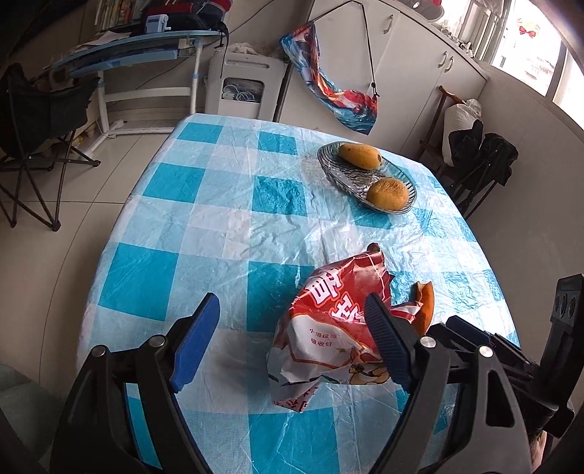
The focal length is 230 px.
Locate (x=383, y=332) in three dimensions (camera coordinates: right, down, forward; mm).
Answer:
(41, 42, 86)

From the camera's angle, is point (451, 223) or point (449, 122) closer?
point (451, 223)

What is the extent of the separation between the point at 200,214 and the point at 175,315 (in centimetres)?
9.2

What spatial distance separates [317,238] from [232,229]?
0.075 metres

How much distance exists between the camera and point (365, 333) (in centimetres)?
11.2

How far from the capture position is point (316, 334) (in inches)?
4.01

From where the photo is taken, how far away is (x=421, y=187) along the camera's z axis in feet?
1.118

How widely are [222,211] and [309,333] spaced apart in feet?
0.446

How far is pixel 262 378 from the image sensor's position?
11.8 centimetres

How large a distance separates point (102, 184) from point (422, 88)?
1.671 m

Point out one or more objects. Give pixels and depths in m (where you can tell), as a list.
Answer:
- glass dish (339,171)
- orange peel (425,304): 0.169 m
- blue checked tablecloth (204,233): 0.175 m

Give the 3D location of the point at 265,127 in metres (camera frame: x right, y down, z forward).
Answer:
(-0.039, -0.167, 0.317)

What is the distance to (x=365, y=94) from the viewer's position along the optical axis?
0.919 metres

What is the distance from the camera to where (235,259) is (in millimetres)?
168

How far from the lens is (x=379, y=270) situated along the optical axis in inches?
6.16

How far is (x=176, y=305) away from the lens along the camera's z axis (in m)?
0.132

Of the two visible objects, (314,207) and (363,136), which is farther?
(363,136)

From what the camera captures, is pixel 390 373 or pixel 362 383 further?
pixel 362 383
